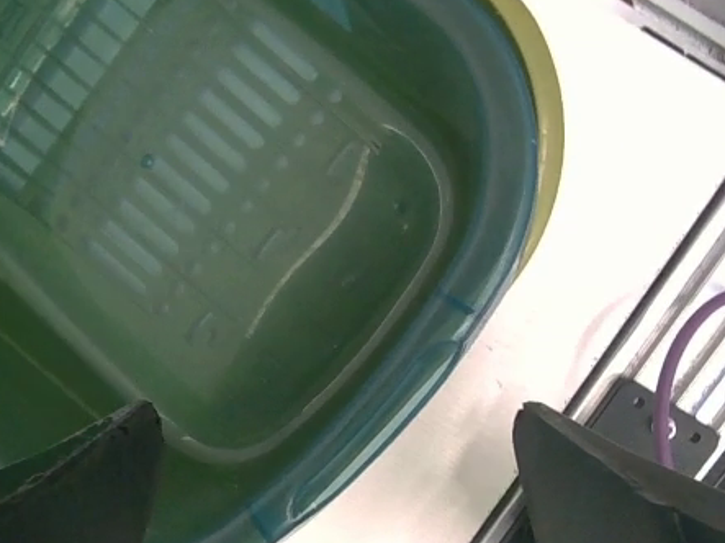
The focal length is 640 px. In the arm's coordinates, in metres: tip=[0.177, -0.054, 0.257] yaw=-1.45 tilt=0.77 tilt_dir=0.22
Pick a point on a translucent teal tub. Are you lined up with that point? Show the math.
Translucent teal tub: pixel (195, 208)
Where the gripper would land, going straight down: (362, 365)
Error right in the image: about -0.108 m
Error up in the image: about 0.068 m
Image right, in the arm's axes = (cos(yaw), sin(yaw)) = (cos(-1.45), sin(-1.45)) = (0.121, -0.993)
Image up, in the arm's axes = (-sin(yaw), cos(yaw)) = (0.993, 0.121)
Move = error right * image right + error up * image up = -0.108 * (0.121, -0.993) + 0.068 * (0.993, 0.121) = (0.054, 0.115) m
Target = tip + move = (0.177, -0.054) + (0.054, 0.115) = (0.231, 0.061) m
Length of the move = sqrt(0.054^2 + 0.115^2) = 0.127 m
Lined up (within 0.02 m)? 0.127 >= 0.02, so no
